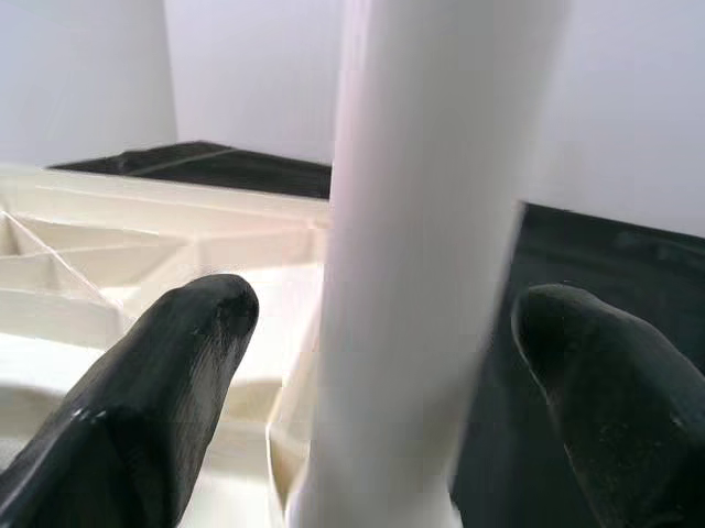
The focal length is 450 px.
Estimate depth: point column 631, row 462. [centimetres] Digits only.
6

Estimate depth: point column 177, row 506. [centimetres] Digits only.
7

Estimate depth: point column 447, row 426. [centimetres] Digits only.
9

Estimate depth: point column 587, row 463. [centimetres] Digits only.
7

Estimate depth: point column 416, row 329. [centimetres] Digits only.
8

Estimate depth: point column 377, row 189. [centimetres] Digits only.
7

